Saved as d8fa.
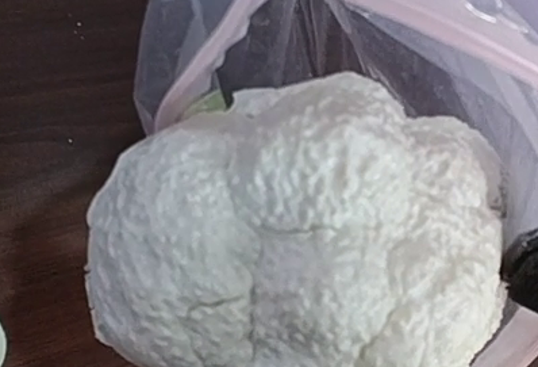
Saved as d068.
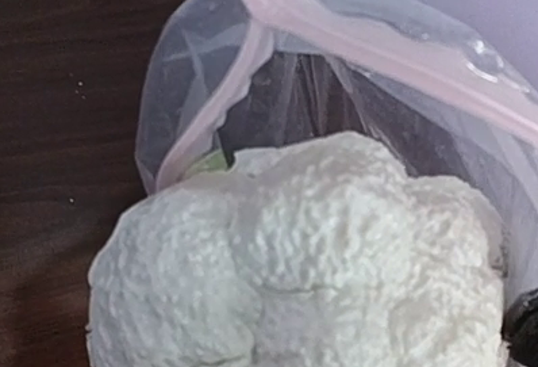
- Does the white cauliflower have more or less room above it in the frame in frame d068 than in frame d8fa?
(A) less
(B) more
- (B)
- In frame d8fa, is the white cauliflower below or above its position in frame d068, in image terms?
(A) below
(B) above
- (B)
